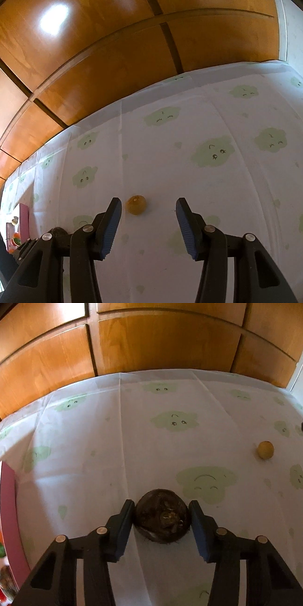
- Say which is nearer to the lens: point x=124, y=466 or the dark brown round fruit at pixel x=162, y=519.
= dark brown round fruit at pixel x=162, y=519
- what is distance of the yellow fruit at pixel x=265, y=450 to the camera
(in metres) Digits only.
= 0.149
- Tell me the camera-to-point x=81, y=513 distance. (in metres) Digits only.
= 0.117
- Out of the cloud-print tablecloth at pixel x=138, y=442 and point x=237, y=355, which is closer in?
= cloud-print tablecloth at pixel x=138, y=442
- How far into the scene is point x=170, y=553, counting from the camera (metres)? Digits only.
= 0.098
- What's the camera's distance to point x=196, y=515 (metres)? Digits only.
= 0.090
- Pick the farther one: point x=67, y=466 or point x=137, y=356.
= point x=137, y=356
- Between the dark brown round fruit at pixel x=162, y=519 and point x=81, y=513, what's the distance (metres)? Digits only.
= 0.079
